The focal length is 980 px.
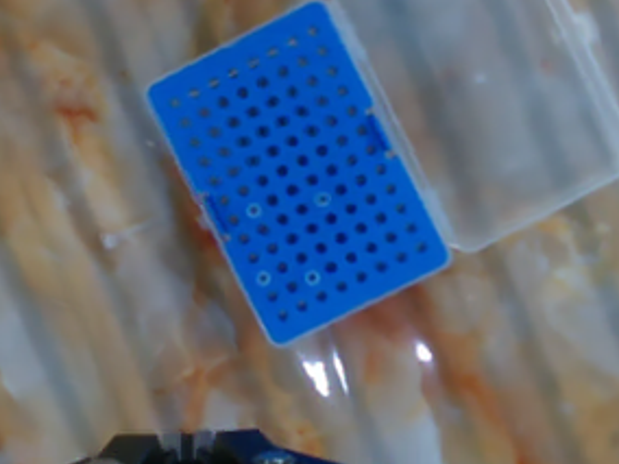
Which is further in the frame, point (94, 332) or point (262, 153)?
point (94, 332)

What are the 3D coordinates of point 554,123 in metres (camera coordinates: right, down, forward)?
(0.106, -0.048, 0.444)

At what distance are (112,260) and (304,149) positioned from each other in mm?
105

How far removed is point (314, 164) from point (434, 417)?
0.134 metres

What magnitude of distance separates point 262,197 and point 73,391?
131 millimetres

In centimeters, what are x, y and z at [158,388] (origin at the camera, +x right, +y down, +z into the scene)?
(-6.9, 7.2, 44.8)

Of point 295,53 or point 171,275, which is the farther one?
point 171,275

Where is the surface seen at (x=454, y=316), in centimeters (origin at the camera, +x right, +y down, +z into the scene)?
(6.4, 3.8, 45.3)

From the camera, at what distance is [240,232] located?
0.407 metres

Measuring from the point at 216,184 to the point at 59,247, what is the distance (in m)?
0.085

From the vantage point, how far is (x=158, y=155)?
1.425ft

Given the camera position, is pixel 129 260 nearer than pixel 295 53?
No

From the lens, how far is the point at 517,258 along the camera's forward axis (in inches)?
17.76

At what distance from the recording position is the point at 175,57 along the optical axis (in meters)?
0.429

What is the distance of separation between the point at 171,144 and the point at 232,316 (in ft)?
0.296

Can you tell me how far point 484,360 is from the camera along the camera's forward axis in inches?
17.96

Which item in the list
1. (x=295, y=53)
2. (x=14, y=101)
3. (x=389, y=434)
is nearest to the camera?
(x=295, y=53)

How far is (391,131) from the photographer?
407 mm

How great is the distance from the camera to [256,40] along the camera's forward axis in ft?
1.304

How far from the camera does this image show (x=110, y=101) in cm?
43.0

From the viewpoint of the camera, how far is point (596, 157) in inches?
17.59

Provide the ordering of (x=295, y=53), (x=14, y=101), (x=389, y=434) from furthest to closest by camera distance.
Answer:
1. (x=389, y=434)
2. (x=14, y=101)
3. (x=295, y=53)

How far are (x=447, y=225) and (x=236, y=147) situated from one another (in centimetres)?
10.4
